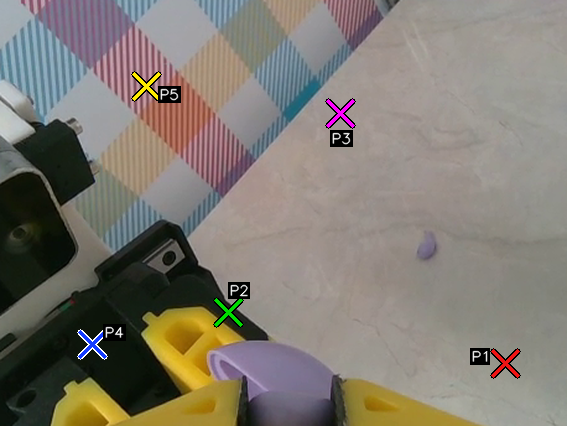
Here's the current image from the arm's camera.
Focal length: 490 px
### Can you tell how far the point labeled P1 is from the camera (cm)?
The point labeled P1 sits about 37.4 centimeters away.

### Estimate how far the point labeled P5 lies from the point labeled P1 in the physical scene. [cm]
They're about 57.0 centimeters apart.

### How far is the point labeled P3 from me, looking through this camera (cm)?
Looks like 70.5 centimeters.

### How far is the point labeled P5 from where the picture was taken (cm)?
Maybe 69.2 centimeters.

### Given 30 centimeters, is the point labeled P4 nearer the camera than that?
Yes.

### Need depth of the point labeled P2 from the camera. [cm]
Roughly 15.1 centimeters.

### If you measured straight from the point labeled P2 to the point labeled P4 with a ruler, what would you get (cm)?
Roughly 4.7 centimeters in a straight line.

